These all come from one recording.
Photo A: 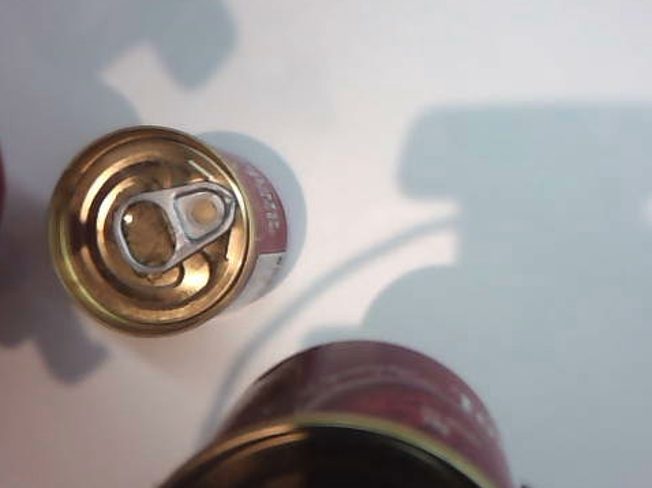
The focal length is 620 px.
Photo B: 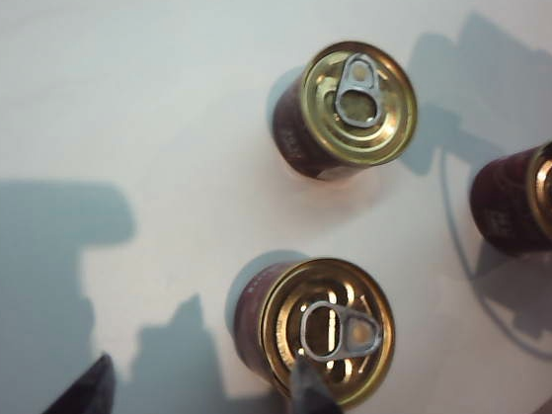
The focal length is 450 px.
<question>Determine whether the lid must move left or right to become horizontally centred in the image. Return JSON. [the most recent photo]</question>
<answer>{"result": "left"}</answer>
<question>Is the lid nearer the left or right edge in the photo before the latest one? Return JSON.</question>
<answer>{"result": "left"}</answer>
